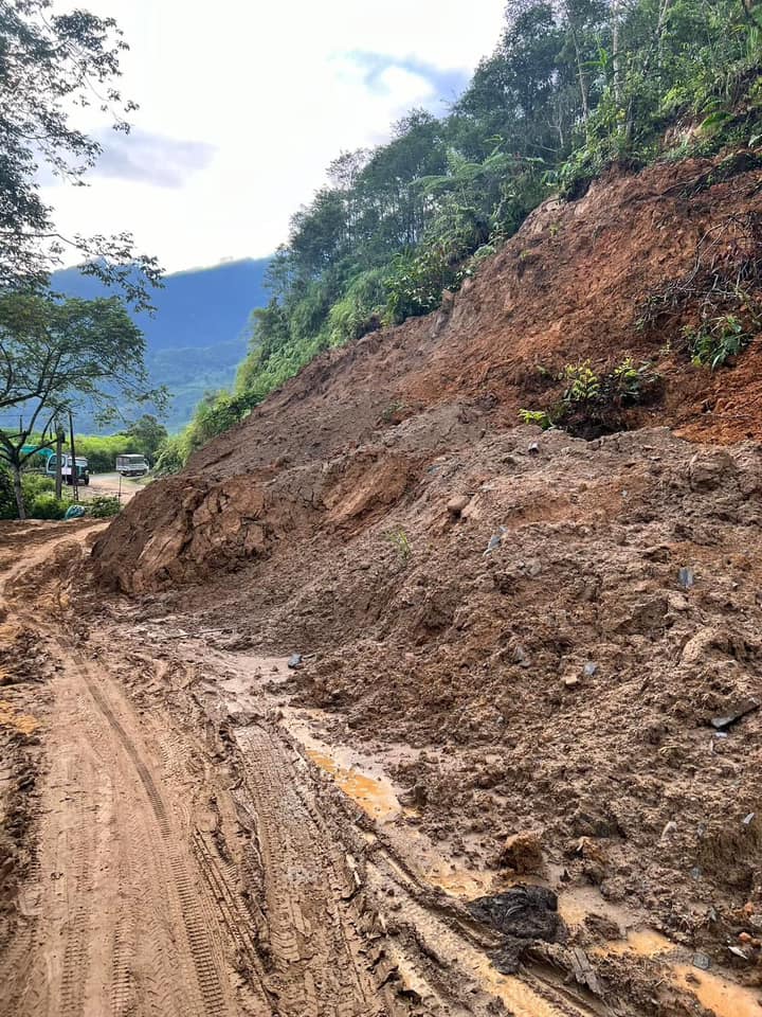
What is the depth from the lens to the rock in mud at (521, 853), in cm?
305.7
